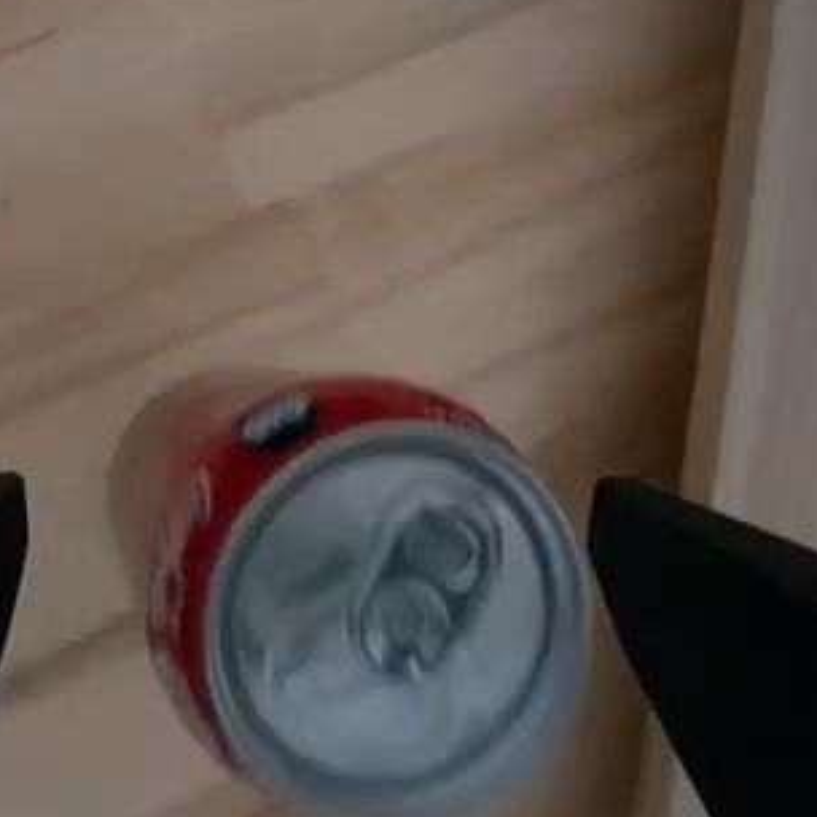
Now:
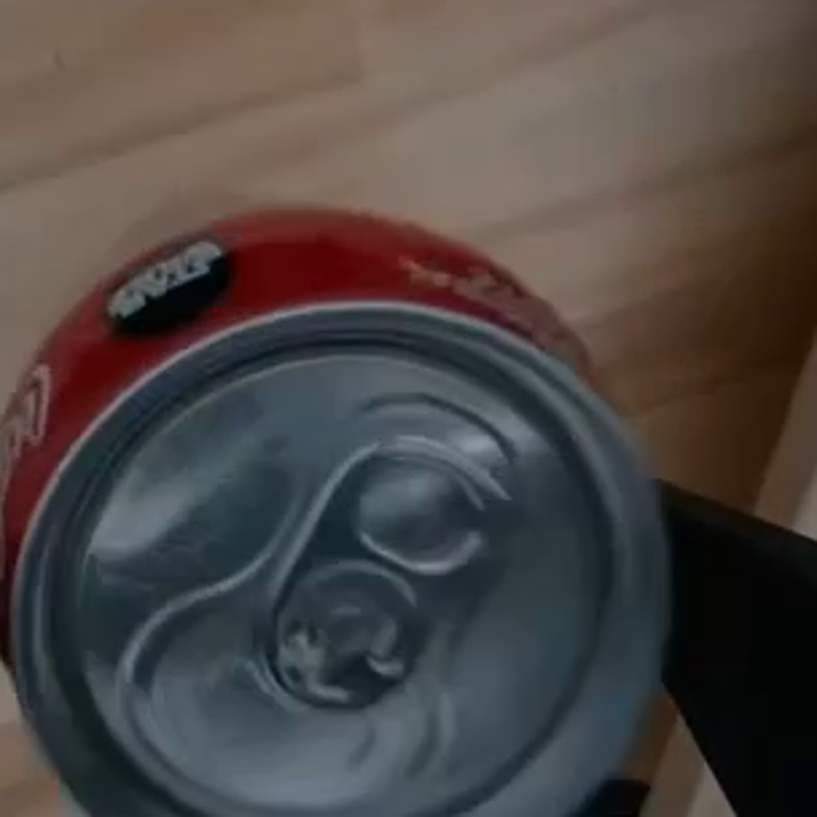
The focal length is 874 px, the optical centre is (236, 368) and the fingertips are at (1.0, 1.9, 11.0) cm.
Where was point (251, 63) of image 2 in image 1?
[243, 279]
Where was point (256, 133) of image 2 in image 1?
[251, 329]
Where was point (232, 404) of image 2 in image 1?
[324, 491]
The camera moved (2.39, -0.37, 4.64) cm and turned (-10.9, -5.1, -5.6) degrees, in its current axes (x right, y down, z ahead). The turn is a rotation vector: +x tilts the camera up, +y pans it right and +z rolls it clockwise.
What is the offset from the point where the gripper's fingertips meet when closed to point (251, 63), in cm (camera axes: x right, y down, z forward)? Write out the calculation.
In image 1: (243, 279)
Lens distortion: small
Corrected for the turn = (243, 279) rotated by (10.9, 5.1, 5.6) degrees = (340, 110)
Disparity in x = 340 - 251 = 89 px
Pixels from centre = 340 - 236 = 104 px
Depth = (focal length * move right - pixels from centre * move ahead) / disparity = (874 * 2.39 - 104 * 4.64) / 89 = (2088.86 - 482.56) / 89 = 1606.3 / 89 = 18.0 cm
Right of the camera = (x - centre x) * depth / focal length = (251 - 236) * 18.0 / 874 = 0.3 cm
Down from the camera = (y - centre y) * depth / focal length = (63 - 368) * 18.0 / 874 = -6.3 cm
From the fingertips = (right, down, depth) - fingertips = (0.3, -6.3, 18.0) - (1.0, 1.9, 11.0) = (-0.7, -8.2, 7.0) cm
If I closed now, would that point be between the fingertips? no
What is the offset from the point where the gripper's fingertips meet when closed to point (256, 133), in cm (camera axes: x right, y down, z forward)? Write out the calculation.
In image 1: (251, 329)
Lens distortion: small
Corrected for the turn = (251, 329) rotated by (10.9, 5.1, 5.6) degrees = (343, 164)
Disparity in x = 343 - 256 = 87 px
Pixels from centre = 343 - 236 = 107 px
Depth = (focal length * move right - pixels from centre * move ahead) / disparity = (874 * 2.39 - 107 * 4.64) / 87 = (2088.86 - 496.48) / 87 = 1592.38 / 87 = 18.3 cm
Right of the camera = (x - centre x) * depth / focal length = (256 - 236) * 18.3 / 874 = 0.4 cm
Down from the camera = (y - centre y) * depth / focal length = (133 - 368) * 18.3 / 874 = -4.9 cm
From the fingertips = (right, down, depth) - fingertips = (0.4, -4.9, 18.3) - (1.0, 1.9, 11.0) = (-0.6, -6.8, 7.3) cm
If I closed now, would that point be between the fingertips? no
